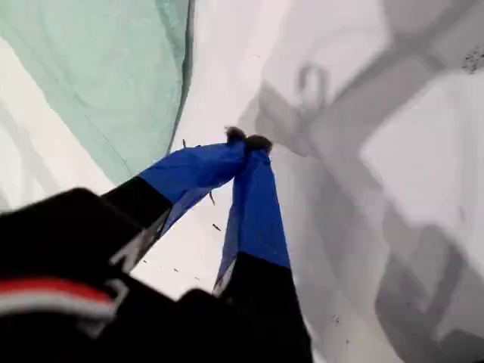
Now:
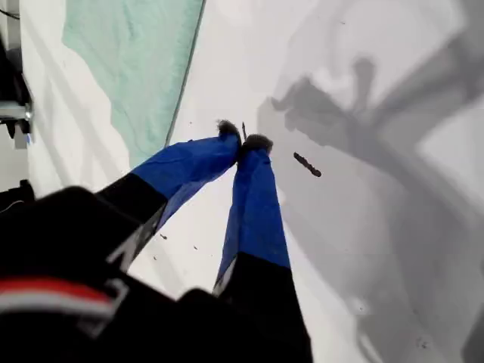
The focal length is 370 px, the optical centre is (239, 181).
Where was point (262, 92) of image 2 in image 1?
[194, 100]
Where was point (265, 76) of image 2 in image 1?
[195, 85]
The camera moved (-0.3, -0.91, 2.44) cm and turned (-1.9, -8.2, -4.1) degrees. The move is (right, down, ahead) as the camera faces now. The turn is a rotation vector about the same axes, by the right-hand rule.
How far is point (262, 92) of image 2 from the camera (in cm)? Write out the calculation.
In image 1: (194, 100)
Lens distortion: small
Corrected for the turn = (194, 100) rotated by (1.9, 8.2, 4.1) degrees = (253, 86)
Disparity in x = 253 - 262 = -9 px, too small to triangulate
Estimated depth ~ 17.1 cm
